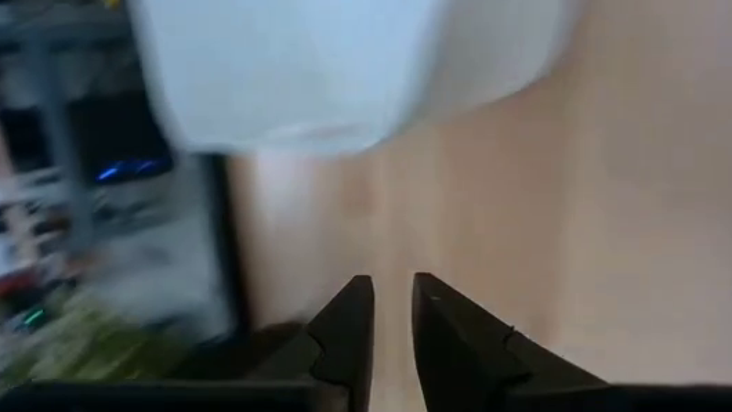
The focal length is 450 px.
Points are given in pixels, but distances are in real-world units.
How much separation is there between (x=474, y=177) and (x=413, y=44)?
0.058 m

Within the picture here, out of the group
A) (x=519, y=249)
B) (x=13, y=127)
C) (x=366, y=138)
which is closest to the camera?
(x=366, y=138)

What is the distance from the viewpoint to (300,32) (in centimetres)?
22.0

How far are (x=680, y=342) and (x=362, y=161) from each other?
145mm

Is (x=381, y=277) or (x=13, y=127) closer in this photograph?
(x=381, y=277)

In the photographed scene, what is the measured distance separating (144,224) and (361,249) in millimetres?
2949

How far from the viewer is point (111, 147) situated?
238.8 centimetres

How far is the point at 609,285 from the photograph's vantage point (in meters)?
0.152

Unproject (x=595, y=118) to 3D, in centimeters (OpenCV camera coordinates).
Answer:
(7.1, -2.7, 14.3)

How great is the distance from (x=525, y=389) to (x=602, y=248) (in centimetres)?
11.0

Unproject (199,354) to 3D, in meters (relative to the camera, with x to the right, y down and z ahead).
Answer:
(-0.095, 0.084, 0.246)

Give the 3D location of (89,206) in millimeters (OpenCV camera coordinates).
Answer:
(-1625, 4, 2534)

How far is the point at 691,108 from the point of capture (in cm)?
12.5

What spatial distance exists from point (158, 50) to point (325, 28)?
0.254ft

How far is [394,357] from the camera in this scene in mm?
243

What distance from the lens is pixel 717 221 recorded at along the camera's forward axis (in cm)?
12.7

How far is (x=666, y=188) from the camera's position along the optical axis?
134mm

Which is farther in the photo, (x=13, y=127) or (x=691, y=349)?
(x=13, y=127)

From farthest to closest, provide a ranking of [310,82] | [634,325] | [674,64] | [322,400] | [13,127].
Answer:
[13,127] → [310,82] → [634,325] → [674,64] → [322,400]

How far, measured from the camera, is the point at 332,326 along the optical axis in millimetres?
76

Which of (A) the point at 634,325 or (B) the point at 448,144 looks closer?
(A) the point at 634,325

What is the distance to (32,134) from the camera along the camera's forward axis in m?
2.316

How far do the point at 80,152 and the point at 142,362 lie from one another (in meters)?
2.545
